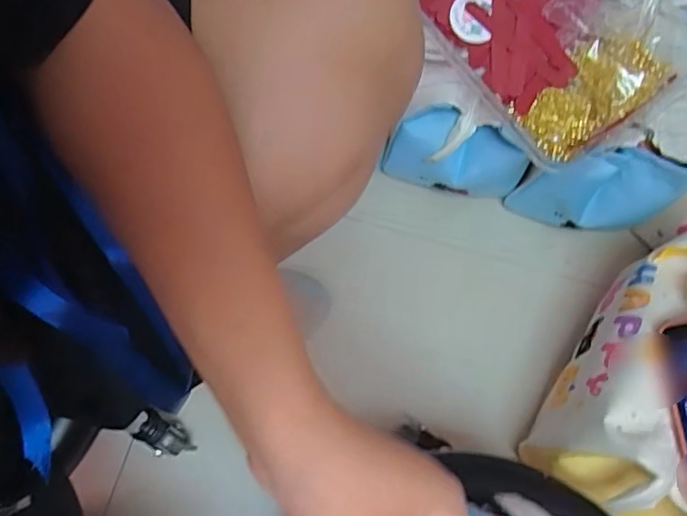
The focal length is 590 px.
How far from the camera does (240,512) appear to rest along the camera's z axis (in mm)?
619

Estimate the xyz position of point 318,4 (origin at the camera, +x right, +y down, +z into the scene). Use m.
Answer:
(-0.014, -0.134, 0.305)

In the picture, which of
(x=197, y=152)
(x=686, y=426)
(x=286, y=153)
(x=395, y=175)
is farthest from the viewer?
(x=395, y=175)

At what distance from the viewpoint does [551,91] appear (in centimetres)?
59.5

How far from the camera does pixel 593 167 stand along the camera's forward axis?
1.927 ft

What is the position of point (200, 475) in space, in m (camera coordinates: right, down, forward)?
(-0.151, 0.227, 0.624)

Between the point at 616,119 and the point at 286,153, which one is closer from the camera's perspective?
the point at 286,153

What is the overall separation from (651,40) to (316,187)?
1.442ft

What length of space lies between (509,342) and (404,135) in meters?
0.298

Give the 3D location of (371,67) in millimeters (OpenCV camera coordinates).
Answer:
(15, -105, 321)

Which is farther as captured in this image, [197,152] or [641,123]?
[641,123]

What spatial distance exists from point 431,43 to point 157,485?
1.753 feet

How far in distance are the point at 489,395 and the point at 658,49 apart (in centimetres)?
43.5

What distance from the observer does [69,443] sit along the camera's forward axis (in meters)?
0.451

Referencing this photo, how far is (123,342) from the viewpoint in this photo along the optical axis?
1.088ft

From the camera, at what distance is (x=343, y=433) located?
258 mm

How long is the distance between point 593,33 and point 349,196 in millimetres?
365

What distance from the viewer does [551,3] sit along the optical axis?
0.591 meters

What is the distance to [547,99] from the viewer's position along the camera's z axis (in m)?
0.596

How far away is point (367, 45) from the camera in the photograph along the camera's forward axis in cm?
31.2

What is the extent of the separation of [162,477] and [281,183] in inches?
15.98

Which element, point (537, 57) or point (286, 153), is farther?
point (537, 57)

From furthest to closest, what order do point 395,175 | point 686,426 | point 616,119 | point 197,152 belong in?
point 395,175, point 616,119, point 686,426, point 197,152
